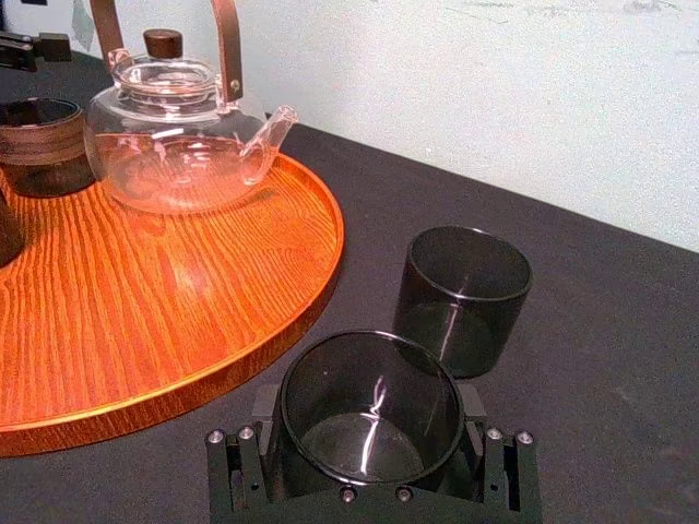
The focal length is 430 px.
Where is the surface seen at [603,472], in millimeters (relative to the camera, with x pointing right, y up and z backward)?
(117, -95, -198)

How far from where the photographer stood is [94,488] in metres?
0.177

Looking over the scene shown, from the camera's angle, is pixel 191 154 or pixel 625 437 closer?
pixel 625 437

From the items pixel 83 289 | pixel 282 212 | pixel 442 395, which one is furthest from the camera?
pixel 282 212

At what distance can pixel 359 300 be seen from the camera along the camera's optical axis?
0.929 ft

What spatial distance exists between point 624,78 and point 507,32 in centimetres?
10.4

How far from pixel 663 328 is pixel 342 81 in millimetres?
392

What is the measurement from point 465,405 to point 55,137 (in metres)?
0.348

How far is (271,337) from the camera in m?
0.228

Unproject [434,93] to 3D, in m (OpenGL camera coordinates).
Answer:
(0.084, 0.179, -0.436)

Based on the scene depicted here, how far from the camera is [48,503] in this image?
0.171m

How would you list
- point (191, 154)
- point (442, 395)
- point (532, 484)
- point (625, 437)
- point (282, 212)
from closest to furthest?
1. point (532, 484)
2. point (442, 395)
3. point (625, 437)
4. point (191, 154)
5. point (282, 212)

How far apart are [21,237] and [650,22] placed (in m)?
0.481

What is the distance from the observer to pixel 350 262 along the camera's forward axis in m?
0.315

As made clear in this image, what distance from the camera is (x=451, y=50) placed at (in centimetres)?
40.7

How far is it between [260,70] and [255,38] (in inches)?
1.43

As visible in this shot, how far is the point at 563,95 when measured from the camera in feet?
1.226

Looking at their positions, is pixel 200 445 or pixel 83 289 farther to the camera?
pixel 83 289

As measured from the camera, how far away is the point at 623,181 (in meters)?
0.381

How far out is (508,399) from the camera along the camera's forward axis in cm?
22.8

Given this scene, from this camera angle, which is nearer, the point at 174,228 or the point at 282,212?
the point at 174,228

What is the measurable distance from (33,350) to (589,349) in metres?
0.316

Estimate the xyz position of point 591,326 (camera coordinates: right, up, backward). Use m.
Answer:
(0.156, -0.038, -0.279)
